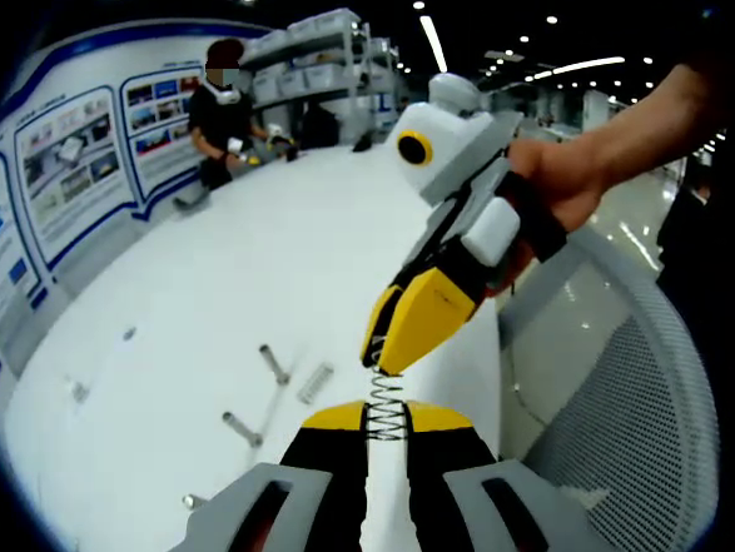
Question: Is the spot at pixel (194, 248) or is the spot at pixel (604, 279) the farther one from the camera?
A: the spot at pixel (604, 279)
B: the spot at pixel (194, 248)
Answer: B

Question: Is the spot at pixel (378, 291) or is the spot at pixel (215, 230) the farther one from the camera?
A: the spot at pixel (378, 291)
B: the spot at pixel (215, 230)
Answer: B

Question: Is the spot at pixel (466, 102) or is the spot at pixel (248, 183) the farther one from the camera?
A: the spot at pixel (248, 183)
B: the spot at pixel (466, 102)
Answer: A

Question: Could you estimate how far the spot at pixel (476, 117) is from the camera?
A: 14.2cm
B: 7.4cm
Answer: A

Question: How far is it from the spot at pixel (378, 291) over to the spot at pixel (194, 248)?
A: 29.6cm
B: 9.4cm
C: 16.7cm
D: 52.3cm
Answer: D

